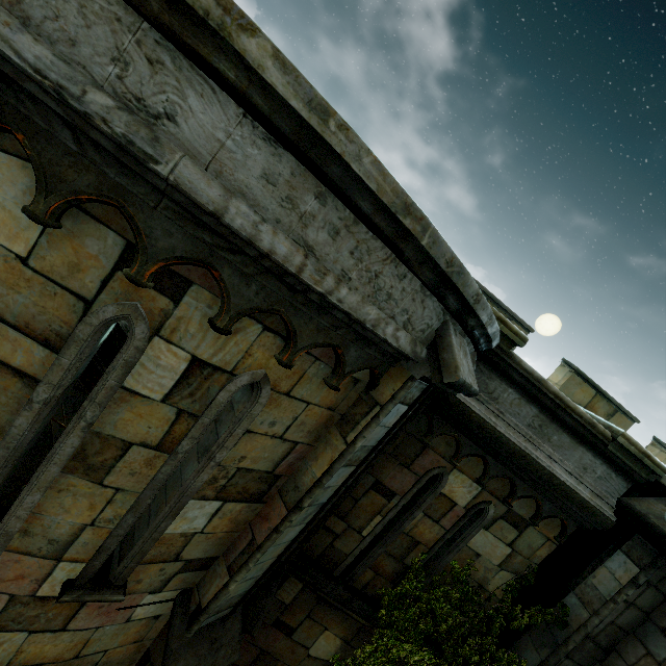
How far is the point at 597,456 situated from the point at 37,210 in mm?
6905

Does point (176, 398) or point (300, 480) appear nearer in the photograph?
point (176, 398)

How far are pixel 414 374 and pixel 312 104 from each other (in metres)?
2.29

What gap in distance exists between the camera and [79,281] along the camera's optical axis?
6.80 ft

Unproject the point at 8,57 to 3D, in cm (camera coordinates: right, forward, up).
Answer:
(-147, 151, 125)

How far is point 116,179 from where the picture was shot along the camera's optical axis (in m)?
1.85

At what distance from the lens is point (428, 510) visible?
5.25 meters

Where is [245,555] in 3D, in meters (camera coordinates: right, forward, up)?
(-0.94, 3.56, -2.38)

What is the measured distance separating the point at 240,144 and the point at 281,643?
7.20 m

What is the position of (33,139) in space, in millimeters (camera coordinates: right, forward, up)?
(-1594, 1774, 1029)

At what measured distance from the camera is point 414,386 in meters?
3.34

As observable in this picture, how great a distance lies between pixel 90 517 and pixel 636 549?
21.8 feet

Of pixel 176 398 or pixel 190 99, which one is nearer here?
pixel 190 99

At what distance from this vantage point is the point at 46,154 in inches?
70.7

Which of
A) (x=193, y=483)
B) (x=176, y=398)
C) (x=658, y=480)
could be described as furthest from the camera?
(x=658, y=480)

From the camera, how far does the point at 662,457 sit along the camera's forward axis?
9.12 meters

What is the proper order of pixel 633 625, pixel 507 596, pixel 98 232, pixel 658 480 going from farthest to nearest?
pixel 507 596
pixel 658 480
pixel 633 625
pixel 98 232

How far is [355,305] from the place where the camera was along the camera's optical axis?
2.37 m

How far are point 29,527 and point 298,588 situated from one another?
428cm

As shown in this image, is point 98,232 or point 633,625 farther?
point 633,625

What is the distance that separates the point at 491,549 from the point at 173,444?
17.7 ft

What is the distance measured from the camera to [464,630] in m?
5.53

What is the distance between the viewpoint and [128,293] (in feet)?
7.02
